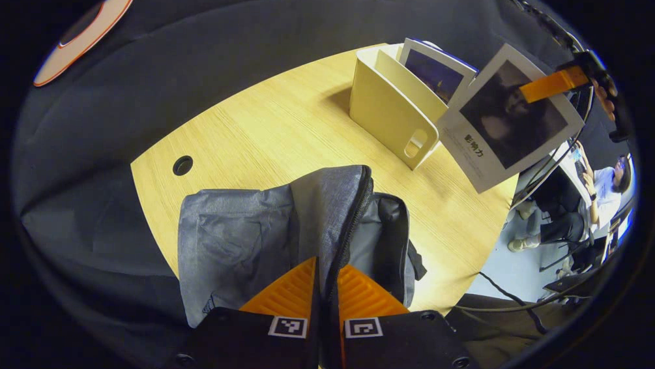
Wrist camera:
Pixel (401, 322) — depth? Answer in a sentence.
Pixel (401, 322) appears at a camera distance of 6.3 centimetres.
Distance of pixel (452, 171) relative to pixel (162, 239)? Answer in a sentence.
Measured point to point, pixel (162, 239) and pixel (452, 171) are 67.7 centimetres apart.
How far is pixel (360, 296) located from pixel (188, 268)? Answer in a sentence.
The straight-line distance between pixel (360, 296) and pixel (188, 268) is 30.6 centimetres.
